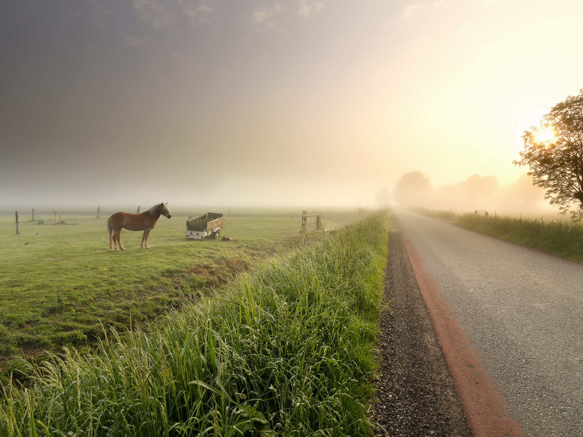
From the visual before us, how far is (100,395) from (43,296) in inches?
292

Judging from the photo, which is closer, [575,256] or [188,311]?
[188,311]

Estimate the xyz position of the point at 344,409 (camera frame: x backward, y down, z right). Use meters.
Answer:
(-2.67, 2.21, 0.62)

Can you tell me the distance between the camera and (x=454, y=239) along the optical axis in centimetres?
1409

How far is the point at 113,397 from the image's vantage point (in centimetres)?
241

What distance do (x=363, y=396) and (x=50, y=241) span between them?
2083 cm

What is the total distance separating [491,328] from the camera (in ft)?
14.2

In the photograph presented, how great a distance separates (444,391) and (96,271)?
11.9 meters

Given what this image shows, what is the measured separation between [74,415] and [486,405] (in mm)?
4341

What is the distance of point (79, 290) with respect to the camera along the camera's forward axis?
26.2 ft

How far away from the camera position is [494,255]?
32.0 feet

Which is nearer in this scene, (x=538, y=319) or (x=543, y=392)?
(x=543, y=392)

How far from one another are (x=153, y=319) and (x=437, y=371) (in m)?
7.88

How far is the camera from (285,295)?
4.64 m

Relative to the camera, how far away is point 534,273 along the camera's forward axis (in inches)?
283

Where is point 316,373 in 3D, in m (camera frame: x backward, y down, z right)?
(-2.99, 2.00, 0.33)

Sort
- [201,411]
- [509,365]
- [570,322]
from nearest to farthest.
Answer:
[201,411] → [509,365] → [570,322]

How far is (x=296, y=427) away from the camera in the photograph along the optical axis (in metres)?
2.29

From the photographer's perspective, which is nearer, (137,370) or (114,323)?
(137,370)

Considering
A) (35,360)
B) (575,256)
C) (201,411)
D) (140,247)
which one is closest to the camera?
(201,411)

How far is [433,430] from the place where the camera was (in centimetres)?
246

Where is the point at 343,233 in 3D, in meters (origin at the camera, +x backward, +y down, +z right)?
(-10.31, 0.70, 2.36)

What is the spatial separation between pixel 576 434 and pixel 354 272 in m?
4.11
